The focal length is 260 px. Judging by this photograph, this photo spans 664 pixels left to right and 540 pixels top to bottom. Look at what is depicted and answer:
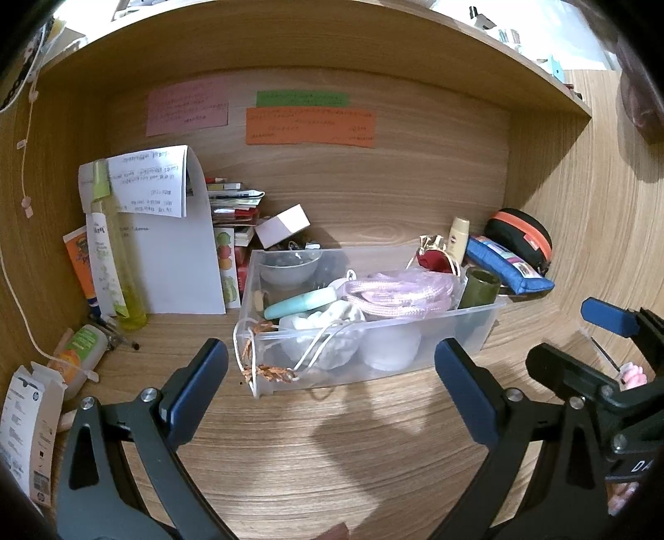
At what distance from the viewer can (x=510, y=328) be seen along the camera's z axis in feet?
0.966

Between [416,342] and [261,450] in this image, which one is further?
[416,342]

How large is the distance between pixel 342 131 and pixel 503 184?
0.374 m

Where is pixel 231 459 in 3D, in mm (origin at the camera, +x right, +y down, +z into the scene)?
(-76, 145, 143)

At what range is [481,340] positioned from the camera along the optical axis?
24.4 centimetres

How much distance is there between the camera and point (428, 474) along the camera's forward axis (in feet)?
0.442

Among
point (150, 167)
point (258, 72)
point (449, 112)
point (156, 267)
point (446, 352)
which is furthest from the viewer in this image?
point (449, 112)

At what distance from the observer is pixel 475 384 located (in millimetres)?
72

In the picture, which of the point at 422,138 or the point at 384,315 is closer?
the point at 384,315

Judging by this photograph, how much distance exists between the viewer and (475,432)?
0.063 meters

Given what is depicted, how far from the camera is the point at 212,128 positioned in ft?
1.062

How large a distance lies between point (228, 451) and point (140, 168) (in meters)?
0.275

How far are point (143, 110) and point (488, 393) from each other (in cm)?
51.9

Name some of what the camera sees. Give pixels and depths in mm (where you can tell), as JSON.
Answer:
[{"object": "tall yellow-green bottle", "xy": [114, 257], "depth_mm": 219}, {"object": "small tube", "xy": [79, 353]}, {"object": "carton", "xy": [29, 428]}, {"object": "curled white sheet", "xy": [174, 257], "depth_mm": 273}]

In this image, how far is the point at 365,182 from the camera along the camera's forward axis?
0.410 metres

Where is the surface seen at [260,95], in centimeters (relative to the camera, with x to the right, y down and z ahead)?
(-11.0, -26.7, 31.7)

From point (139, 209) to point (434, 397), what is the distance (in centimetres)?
36.0

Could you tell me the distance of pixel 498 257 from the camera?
14.62 inches
